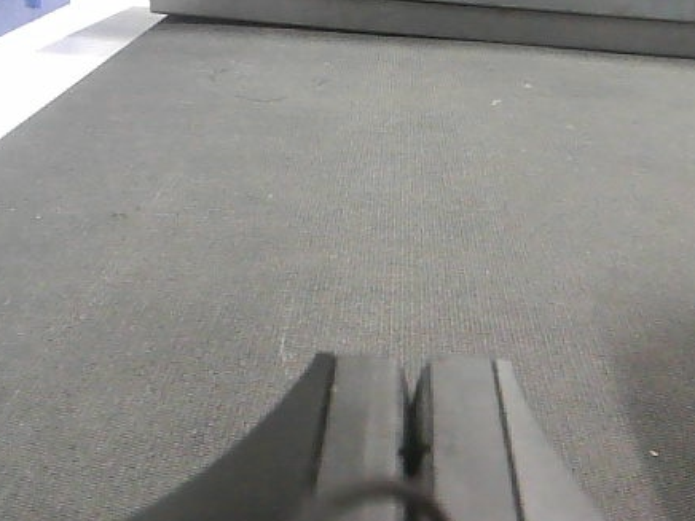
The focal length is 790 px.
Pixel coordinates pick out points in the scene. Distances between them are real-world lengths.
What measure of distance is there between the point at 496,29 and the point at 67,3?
20.58 inches

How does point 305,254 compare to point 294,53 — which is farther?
point 294,53

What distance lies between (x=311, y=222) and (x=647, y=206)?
0.767 ft

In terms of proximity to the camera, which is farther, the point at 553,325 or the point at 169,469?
the point at 553,325

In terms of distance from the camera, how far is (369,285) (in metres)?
0.415

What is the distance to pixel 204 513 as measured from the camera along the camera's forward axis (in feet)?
0.249

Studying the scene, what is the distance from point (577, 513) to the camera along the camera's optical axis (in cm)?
8.1

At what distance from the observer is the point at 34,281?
0.408m

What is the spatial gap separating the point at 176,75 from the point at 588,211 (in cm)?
42.9

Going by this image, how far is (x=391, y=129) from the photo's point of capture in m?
0.645

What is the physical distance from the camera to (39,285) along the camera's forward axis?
403 millimetres

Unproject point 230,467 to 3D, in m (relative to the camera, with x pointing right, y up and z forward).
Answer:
(-0.012, -0.022, 0.085)

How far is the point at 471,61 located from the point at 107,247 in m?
0.547

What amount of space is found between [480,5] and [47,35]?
1.585ft

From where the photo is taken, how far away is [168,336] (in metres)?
0.364

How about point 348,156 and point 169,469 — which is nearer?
point 169,469

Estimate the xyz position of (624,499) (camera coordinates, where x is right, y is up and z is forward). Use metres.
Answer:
(0.101, -0.087, 0.284)

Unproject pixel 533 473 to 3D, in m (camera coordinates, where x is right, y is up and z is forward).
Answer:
(0.021, -0.024, 0.087)

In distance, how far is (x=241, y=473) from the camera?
0.083 meters

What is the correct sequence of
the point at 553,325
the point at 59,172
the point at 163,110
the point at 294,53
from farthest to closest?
the point at 294,53, the point at 163,110, the point at 59,172, the point at 553,325

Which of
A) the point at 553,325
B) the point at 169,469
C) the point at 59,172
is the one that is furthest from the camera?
the point at 59,172

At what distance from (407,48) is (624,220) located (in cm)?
46.2

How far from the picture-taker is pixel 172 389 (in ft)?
1.083
